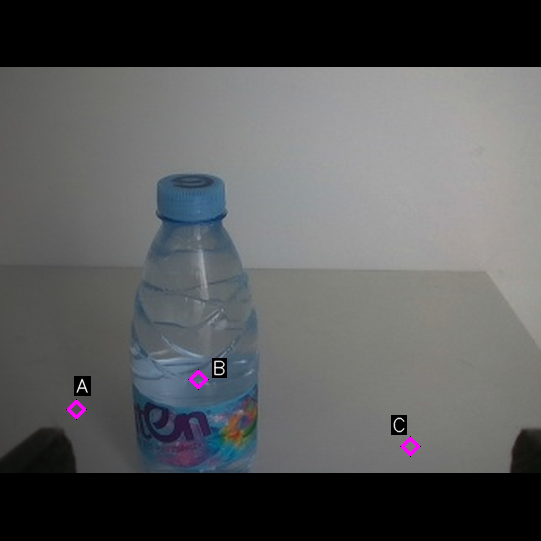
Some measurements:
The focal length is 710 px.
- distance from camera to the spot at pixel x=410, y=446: 0.423 meters
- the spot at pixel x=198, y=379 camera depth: 0.339 meters
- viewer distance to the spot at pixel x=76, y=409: 0.448 meters
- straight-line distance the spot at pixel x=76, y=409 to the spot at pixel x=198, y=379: 0.145 meters
